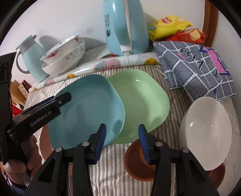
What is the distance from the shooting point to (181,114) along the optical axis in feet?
0.54

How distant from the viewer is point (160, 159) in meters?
0.06

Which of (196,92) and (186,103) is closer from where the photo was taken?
(196,92)

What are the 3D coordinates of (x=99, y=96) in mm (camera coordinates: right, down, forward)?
(-41, -10, 164)

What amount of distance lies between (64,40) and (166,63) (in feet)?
1.42

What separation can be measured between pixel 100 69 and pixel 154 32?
223 mm

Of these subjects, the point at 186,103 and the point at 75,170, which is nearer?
the point at 75,170

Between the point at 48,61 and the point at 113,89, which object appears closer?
the point at 113,89

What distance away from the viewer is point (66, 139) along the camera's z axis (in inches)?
5.37

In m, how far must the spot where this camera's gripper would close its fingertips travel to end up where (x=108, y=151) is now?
0.07

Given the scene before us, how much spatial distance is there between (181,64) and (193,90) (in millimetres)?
57

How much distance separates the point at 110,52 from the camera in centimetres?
30.8

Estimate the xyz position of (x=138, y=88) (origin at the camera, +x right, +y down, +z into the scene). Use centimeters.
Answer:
(3.6, -3.2, 20.6)

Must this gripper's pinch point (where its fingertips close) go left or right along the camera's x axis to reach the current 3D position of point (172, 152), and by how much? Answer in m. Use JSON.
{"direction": "right", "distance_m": 0.044}

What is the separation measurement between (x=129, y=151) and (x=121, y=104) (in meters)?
0.07

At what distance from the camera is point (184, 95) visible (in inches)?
7.18

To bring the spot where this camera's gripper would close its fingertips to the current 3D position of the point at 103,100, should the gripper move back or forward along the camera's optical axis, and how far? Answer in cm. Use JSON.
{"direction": "forward", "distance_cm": 2.9}

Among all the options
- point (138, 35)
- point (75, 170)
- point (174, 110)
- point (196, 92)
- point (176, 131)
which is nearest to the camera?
point (75, 170)

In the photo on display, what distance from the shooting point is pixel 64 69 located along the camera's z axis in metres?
0.25

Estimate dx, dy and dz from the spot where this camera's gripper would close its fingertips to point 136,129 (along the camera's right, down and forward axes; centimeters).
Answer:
(2.5, 1.3, 3.7)

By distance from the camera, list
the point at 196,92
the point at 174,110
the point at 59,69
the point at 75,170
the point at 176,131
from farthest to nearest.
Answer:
the point at 59,69 → the point at 174,110 → the point at 176,131 → the point at 196,92 → the point at 75,170

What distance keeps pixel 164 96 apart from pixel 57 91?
0.32m

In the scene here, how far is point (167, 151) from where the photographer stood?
6.5 cm

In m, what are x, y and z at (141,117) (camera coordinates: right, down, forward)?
(0.037, 0.029, 0.176)

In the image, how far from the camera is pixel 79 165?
49mm

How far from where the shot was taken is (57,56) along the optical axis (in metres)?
0.21

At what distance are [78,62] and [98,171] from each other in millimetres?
339
